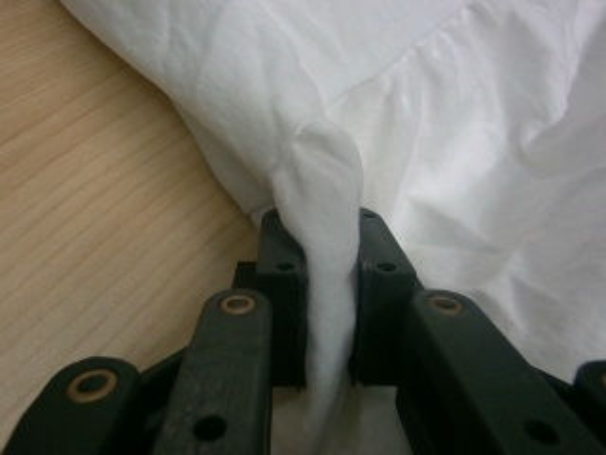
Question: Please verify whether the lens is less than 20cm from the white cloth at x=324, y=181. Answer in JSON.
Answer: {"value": true}

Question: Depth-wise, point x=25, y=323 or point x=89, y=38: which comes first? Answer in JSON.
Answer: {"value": "point x=25, y=323"}

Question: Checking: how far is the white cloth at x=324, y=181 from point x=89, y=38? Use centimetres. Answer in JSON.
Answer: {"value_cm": 11}

